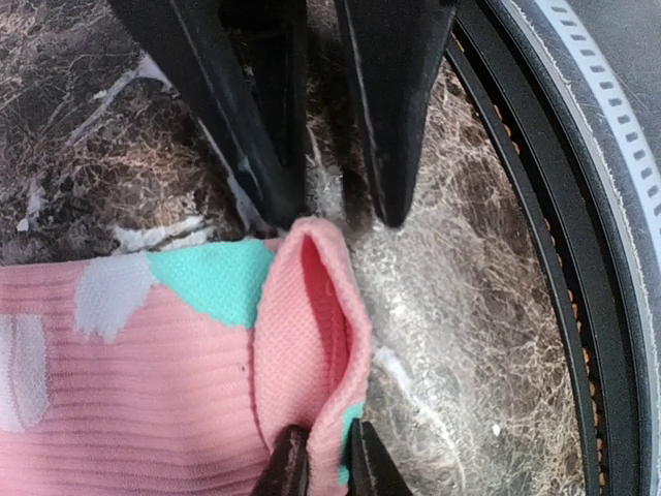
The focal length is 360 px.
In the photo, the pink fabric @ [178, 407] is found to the left of the gripper.
